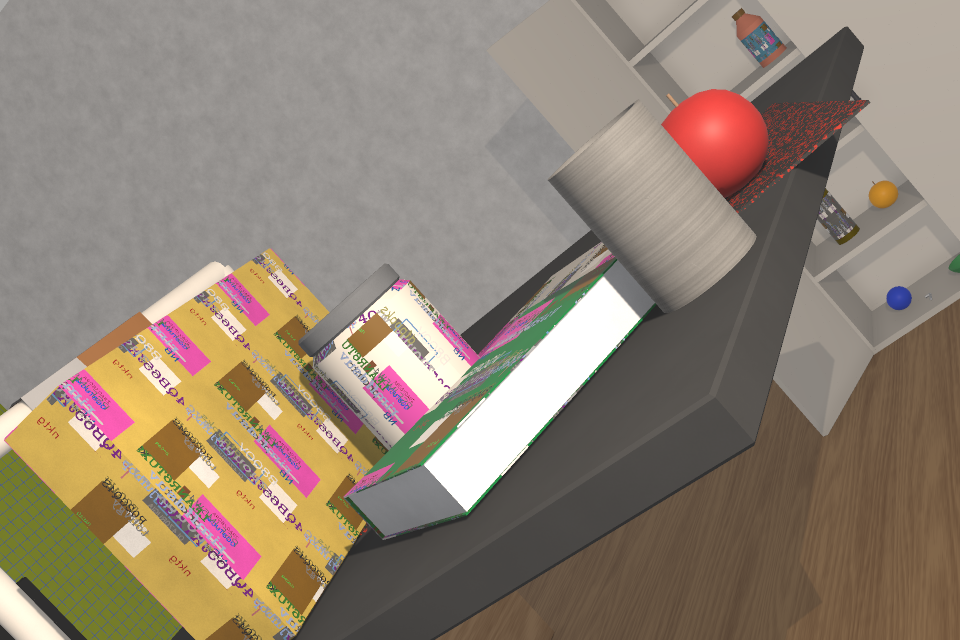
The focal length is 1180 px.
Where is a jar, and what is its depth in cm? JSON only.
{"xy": [387, 354], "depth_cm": 76.2}
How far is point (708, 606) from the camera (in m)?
2.29
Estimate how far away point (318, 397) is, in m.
0.84
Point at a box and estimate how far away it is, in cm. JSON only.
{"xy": [213, 457], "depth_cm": 70.2}
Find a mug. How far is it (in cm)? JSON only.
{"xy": [653, 208], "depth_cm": 61.2}
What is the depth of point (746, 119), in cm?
75.1
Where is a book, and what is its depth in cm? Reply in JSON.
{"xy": [500, 404], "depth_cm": 61.7}
